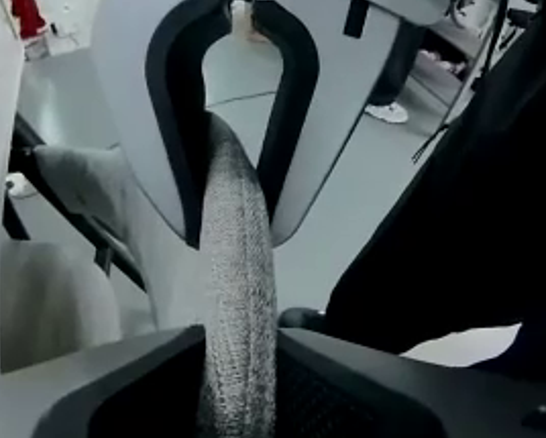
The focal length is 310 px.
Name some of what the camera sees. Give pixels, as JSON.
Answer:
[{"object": "backrest", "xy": [239, 265]}]

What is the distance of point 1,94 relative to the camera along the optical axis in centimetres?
21.8

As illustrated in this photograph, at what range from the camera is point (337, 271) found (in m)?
1.015

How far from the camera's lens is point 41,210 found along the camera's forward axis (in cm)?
96.1

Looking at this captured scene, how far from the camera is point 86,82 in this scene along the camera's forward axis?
57.13 inches
